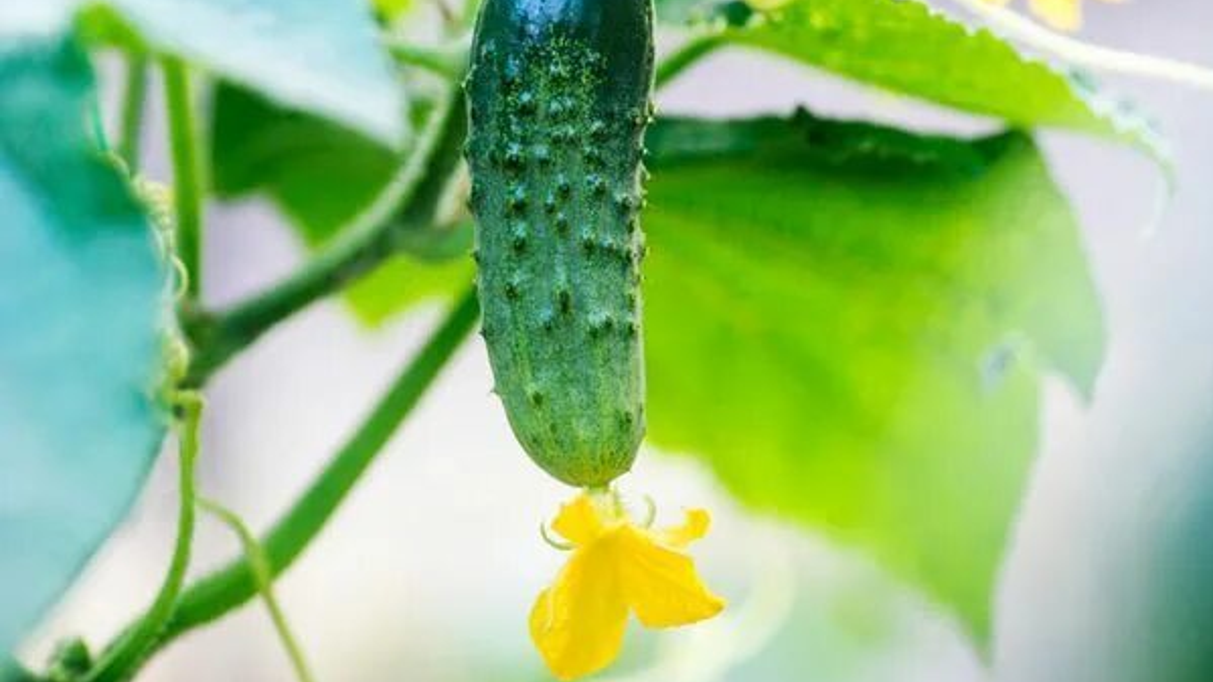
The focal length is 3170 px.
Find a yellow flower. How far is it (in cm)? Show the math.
Pixel: (616, 583)
Edges: (539, 652), (703, 510)
Size in pixels = sqrt((703 - 539)^2 + (652 - 510)^2) = 217 px
Actual size: about 3.6 cm
Distance from the camera = focal length * actual size / size in pixels = 3170 * 3.6 / 217 = 52.6 cm
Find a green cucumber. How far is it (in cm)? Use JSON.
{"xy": [565, 197], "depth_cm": 50.2}
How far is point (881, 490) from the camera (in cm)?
71.5
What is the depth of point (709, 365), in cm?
73.4
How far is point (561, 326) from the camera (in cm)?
50.1
